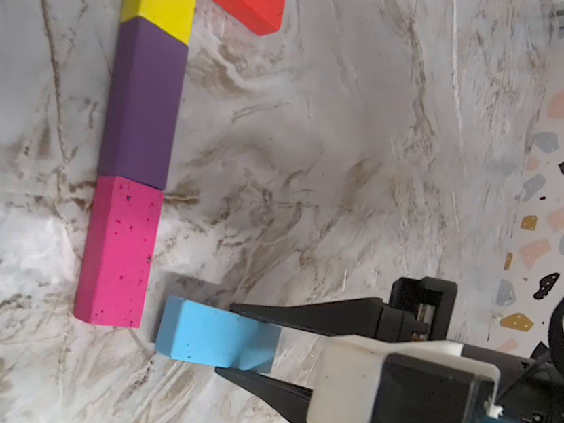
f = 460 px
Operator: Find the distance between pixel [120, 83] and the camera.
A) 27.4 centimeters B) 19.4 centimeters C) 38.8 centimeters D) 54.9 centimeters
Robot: B)
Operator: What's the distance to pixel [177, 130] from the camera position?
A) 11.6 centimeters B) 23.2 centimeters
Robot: B)
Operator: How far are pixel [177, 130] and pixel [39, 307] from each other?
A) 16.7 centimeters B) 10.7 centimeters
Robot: B)
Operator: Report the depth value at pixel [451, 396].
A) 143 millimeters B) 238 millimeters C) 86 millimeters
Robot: A)
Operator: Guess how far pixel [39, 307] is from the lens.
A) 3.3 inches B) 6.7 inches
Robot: B)
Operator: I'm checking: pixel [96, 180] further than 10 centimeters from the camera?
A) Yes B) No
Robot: A)
